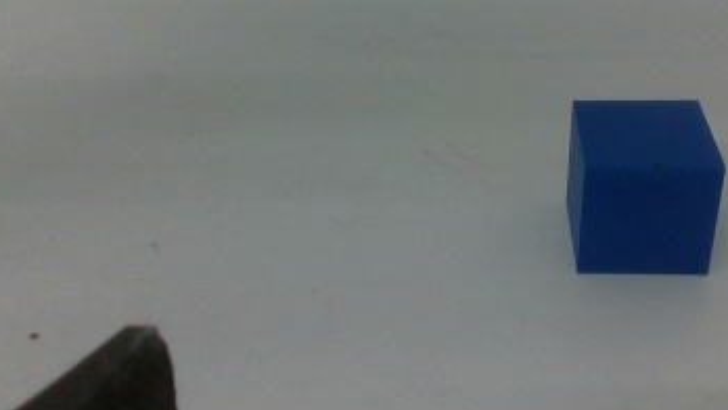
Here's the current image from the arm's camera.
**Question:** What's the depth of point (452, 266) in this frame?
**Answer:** 38.5 cm

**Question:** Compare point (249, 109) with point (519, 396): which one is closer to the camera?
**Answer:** point (519, 396)

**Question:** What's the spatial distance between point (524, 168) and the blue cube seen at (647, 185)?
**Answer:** 9.7 cm

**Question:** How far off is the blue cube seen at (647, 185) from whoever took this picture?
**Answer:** 34.7 cm

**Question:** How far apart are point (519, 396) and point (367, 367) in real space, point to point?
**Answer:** 5.5 cm

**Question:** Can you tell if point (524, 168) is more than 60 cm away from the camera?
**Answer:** no

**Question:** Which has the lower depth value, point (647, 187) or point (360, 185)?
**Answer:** point (647, 187)

